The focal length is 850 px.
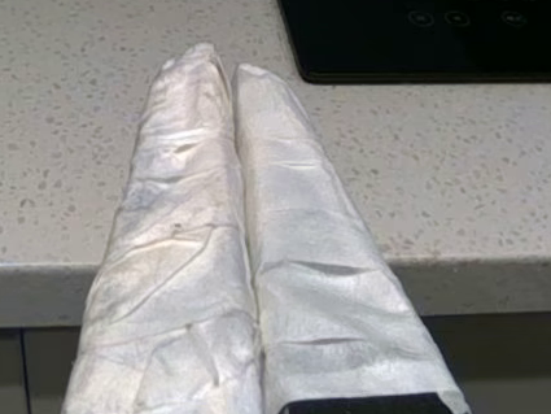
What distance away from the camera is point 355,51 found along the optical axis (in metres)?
0.415

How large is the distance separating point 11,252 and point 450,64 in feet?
0.761

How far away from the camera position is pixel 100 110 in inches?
14.30

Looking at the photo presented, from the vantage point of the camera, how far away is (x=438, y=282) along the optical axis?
35.1 cm

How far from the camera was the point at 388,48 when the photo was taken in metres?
0.421

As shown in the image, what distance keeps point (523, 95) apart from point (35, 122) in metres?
0.232

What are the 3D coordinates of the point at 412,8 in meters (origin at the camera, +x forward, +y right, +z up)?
(0.449, 0.071, 0.105)

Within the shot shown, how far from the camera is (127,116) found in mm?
365

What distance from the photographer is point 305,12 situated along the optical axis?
0.431m

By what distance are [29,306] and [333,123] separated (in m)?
0.157

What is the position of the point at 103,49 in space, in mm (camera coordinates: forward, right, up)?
(393, -83, 76)

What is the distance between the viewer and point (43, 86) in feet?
1.212

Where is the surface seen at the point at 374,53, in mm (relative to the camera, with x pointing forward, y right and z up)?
(417, 47, 76)

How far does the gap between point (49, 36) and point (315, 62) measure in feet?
0.424

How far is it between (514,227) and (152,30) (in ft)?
0.619

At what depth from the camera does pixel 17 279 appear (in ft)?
1.009

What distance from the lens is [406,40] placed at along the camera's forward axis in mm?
428
